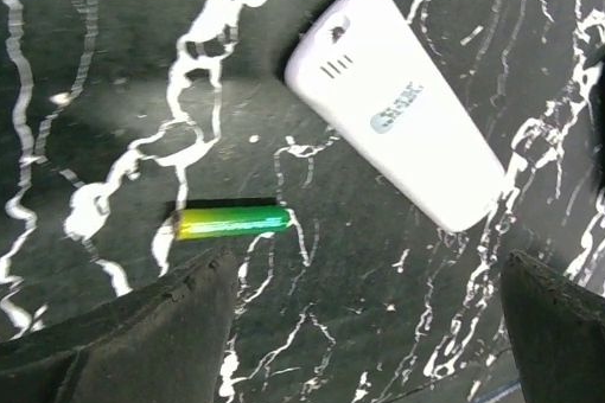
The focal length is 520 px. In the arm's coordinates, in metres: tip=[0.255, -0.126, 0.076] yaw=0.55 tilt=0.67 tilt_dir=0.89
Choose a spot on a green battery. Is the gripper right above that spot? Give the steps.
Green battery: at (204, 223)
Where the gripper would land: (265, 157)
Error right in the picture ≈ -0.029 m
Error up in the picture ≈ -0.011 m
Picture right, in the arm's axes = (cos(yaw), sin(yaw)) = (cos(0.55), sin(0.55)) = (0.853, 0.523)
Picture up, in the arm's axes = (-sin(yaw), cos(yaw)) = (-0.523, 0.853)
Move = error right · picture right + error up · picture up = -0.029 · (0.853, 0.523) + (-0.011) · (-0.523, 0.853) = (-0.019, -0.025) m
New position = tip + move = (0.255, -0.126) + (-0.019, -0.025) = (0.236, -0.151) m
Length of the move = √((-0.019)² + (-0.025)²) = 0.031 m
Lined up (within 0.02 m)? 0.031 ≥ 0.02, so no
